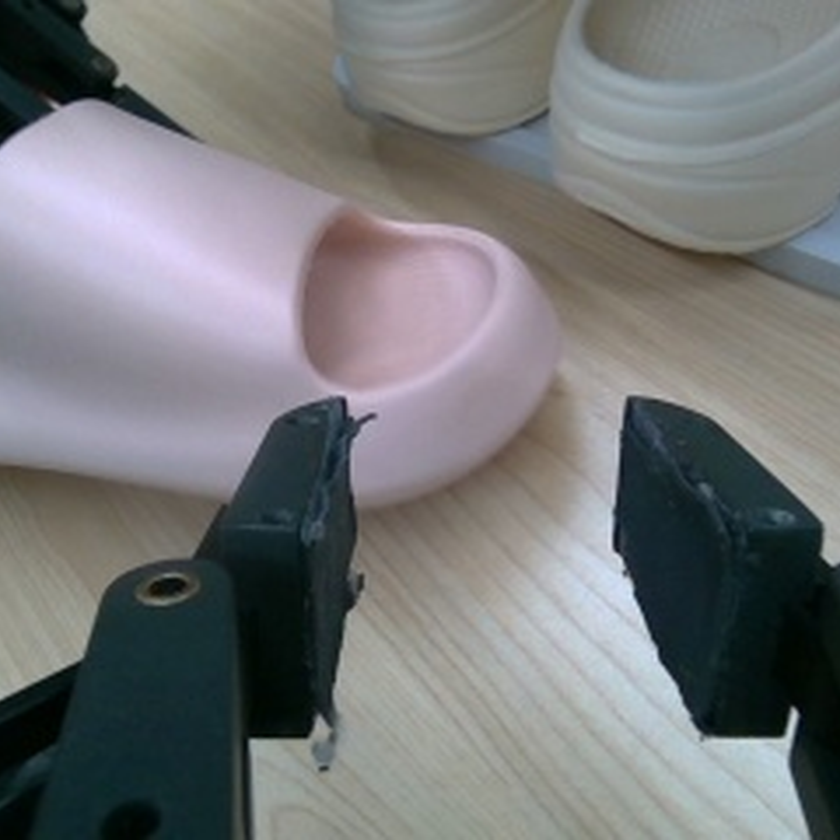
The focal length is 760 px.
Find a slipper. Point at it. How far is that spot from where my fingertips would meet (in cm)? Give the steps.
Where the fingertips would meet: pixel (485, 477), depth ~ 11.2 cm
Slipper: pixel (162, 295), depth ~ 17.8 cm
Ahead = object depth - fingertip depth = 17.8 - 11.2 = 6.6 cm
Right of the fingertips ~ -7.0 cm
Down from the fingertips ~ -3.8 cm
Straight-line distance = sqrt(ahead**2 + right**2 + down**2) = sqrt(6.6**2 + (-7.0)**2 + (-3.8)**2) = 10.3 cm
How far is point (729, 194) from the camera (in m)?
0.193
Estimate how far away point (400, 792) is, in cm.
17.7
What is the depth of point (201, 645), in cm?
6.3
